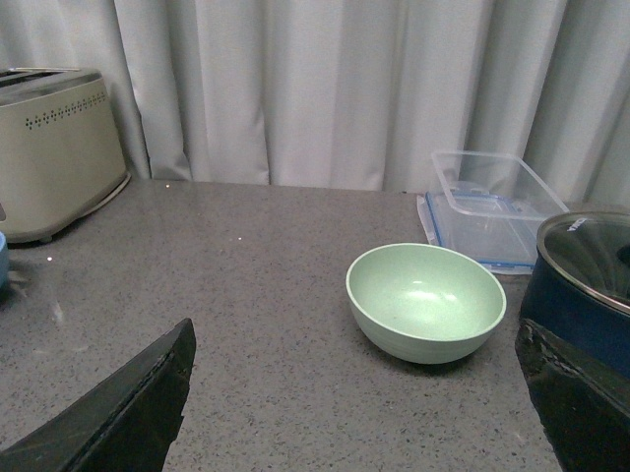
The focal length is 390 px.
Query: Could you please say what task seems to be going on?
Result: The gripper seems to be working around kitchen items on a table, though the exact task isn't clear.
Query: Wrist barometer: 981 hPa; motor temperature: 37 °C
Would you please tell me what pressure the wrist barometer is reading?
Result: 981 hPa
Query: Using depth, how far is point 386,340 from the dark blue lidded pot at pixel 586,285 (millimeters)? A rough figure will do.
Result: 154 millimeters.
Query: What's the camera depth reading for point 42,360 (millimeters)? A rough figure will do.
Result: 346 millimeters.
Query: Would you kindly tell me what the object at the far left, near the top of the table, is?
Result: A beige toaster
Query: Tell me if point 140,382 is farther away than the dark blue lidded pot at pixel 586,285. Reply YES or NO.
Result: NO.
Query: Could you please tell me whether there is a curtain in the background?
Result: Yes, a light-coloured curtain hangs across the background.
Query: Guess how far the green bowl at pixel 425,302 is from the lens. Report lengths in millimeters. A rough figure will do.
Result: 397 millimeters.
